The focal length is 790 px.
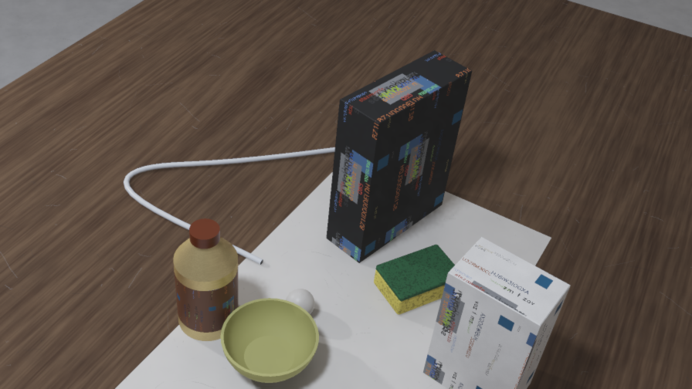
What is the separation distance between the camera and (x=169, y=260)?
3.045ft

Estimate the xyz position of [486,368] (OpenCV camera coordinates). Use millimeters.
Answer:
(137, 170, 771)

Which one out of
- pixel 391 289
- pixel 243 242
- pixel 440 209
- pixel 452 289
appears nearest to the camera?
pixel 452 289

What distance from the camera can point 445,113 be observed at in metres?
0.910

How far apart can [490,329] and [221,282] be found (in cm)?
26.9

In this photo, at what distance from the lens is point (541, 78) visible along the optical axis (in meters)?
1.301

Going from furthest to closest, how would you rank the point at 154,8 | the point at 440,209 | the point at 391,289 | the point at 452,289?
the point at 154,8
the point at 440,209
the point at 391,289
the point at 452,289

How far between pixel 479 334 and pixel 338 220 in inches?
10.00

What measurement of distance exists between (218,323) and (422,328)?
8.94 inches

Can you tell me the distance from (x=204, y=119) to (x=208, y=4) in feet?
1.117

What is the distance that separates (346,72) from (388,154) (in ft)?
1.415

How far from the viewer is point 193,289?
0.792 metres

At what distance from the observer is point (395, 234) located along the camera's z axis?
3.220ft

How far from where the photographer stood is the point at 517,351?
2.397 ft

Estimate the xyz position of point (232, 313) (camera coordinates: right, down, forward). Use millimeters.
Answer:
(-119, 125, 827)

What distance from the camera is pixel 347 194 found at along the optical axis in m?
0.903

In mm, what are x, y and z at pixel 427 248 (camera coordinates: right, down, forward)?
(97, 64, 937)

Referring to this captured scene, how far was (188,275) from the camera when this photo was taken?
0.784 metres

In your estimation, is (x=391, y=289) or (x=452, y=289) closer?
(x=452, y=289)

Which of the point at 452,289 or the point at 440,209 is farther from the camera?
the point at 440,209

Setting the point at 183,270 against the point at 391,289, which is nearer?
the point at 183,270

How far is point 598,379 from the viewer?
0.853 metres

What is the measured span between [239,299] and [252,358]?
0.282 feet
